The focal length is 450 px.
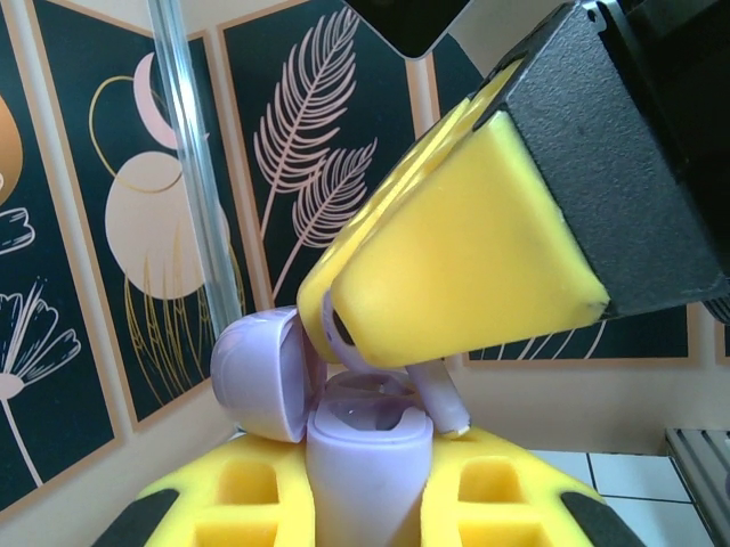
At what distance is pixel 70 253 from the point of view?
0.608m

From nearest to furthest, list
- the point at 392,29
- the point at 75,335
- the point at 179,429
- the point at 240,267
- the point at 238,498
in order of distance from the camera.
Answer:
the point at 238,498 < the point at 392,29 < the point at 75,335 < the point at 179,429 < the point at 240,267

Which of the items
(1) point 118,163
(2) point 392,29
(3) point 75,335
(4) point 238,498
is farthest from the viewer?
(1) point 118,163

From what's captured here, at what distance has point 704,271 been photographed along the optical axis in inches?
2.94

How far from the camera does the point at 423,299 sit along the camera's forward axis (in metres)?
0.066

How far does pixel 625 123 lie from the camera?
7.4cm

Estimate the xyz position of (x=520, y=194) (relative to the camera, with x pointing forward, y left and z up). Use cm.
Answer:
(6.3, -2.2, 1.2)

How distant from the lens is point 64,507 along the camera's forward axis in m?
0.572

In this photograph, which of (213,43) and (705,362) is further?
(213,43)

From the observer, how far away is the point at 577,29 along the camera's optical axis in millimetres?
74

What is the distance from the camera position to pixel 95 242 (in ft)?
2.117

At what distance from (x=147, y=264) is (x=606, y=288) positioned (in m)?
0.768

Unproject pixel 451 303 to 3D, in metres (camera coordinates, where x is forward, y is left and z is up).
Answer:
(0.066, -0.013, -0.004)

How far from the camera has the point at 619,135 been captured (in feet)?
0.238

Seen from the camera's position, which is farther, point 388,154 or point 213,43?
point 213,43

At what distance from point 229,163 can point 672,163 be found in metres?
0.812

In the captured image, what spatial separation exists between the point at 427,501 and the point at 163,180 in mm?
820

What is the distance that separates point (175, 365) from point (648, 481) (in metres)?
0.717

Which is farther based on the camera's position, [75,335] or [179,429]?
[179,429]

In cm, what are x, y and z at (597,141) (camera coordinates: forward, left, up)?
(7.0, -3.7, 2.1)

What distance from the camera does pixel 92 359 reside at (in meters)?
0.627

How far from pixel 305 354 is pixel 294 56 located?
2.507ft

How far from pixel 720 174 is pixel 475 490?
7.9 centimetres
